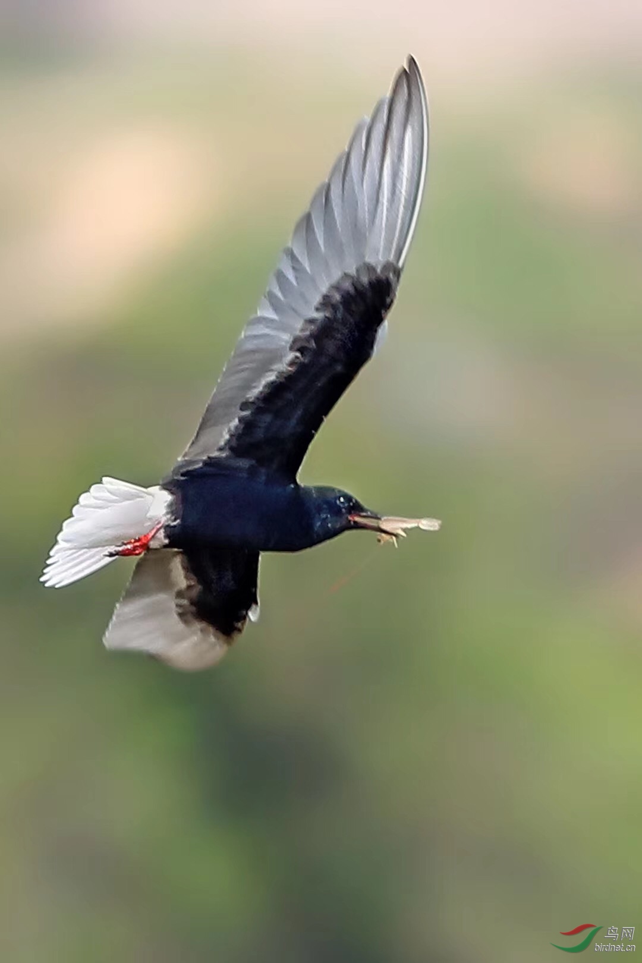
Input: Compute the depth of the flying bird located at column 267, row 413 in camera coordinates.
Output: 0.958 m.
